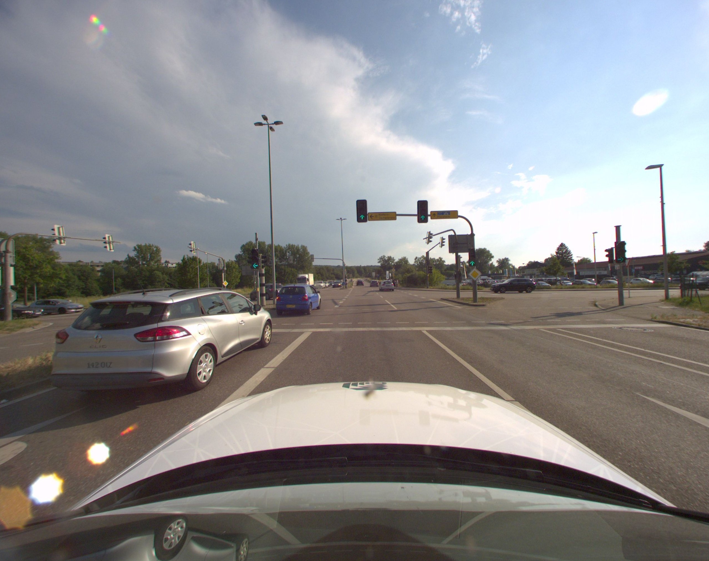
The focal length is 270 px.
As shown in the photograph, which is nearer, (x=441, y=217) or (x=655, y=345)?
(x=655, y=345)

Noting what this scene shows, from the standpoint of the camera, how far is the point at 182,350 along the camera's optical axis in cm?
355

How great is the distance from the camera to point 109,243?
22980 millimetres

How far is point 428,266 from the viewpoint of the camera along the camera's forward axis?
133 feet

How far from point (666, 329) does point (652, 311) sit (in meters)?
5.19

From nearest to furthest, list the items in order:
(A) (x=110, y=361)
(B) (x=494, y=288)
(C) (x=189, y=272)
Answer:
(A) (x=110, y=361) → (B) (x=494, y=288) → (C) (x=189, y=272)

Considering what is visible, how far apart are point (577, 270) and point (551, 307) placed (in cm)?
7725

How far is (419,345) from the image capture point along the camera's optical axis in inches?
244

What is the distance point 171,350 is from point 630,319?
13440 millimetres

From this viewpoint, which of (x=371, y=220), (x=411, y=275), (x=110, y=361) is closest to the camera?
(x=110, y=361)

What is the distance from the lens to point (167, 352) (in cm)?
329

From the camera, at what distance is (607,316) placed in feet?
34.2

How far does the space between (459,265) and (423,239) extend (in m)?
8.48

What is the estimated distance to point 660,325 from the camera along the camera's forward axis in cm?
816

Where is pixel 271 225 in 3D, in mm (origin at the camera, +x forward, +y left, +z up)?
(17938, 5473, 3596)

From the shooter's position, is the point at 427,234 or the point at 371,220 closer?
the point at 371,220

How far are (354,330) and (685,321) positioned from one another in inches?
408

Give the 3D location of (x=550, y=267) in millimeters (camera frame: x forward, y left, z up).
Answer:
(39220, -29059, 1931)

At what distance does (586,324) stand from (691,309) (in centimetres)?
717

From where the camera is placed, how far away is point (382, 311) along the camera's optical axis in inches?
535

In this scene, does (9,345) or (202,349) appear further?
(9,345)

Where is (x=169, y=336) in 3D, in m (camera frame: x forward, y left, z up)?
(3.57, 2.40, -0.72)

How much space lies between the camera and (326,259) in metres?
49.7
